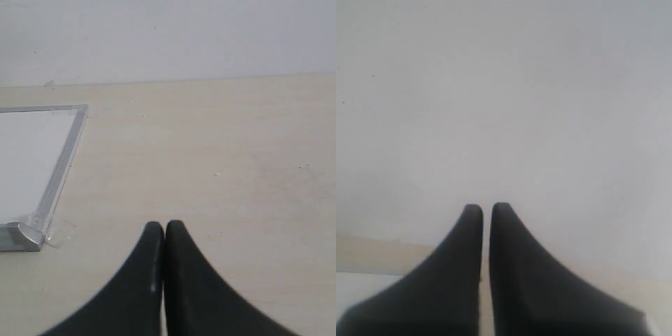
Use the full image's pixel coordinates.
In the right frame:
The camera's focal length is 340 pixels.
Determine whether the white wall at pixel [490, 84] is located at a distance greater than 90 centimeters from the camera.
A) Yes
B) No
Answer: B
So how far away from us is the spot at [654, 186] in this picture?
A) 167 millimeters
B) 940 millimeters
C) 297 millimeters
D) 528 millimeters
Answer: B
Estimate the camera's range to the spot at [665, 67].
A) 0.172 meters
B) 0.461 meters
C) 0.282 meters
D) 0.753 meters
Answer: D
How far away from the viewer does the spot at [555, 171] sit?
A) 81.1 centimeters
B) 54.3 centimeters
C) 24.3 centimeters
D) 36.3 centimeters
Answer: A
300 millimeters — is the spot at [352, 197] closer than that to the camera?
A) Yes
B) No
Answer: B
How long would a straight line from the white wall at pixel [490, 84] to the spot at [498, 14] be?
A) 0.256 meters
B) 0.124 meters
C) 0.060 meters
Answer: B
